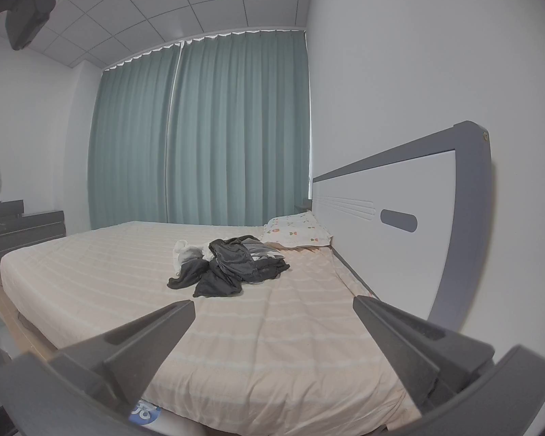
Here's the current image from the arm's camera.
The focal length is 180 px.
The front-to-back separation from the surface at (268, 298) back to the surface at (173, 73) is 118 cm.
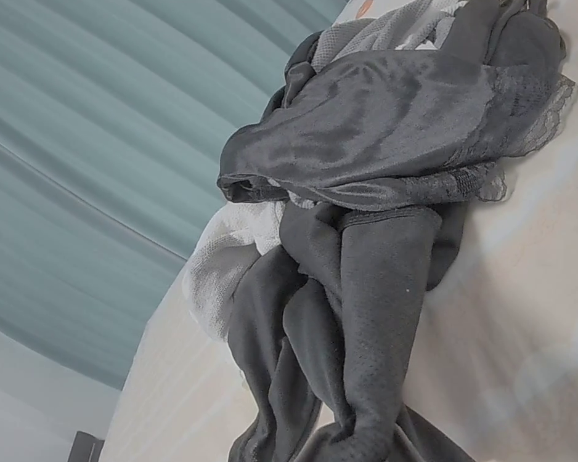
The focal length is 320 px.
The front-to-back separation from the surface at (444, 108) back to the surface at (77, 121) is 128 cm.
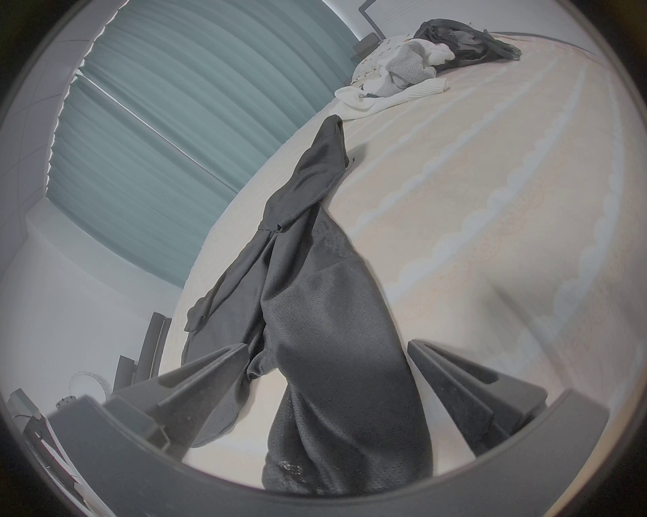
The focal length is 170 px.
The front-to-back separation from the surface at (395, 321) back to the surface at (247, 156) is 119 cm.
